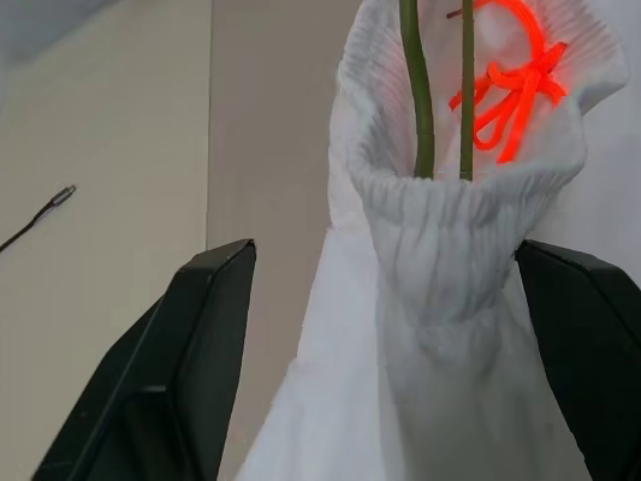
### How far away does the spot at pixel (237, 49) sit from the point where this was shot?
0.457 m or so.

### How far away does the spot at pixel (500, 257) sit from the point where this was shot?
0.085 m or so.

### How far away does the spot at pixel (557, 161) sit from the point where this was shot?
0.082 m or so.

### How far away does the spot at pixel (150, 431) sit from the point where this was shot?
0.063 m or so.

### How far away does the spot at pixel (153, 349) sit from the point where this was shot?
0.066 m or so.

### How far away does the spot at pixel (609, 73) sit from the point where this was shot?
0.104 m or so.

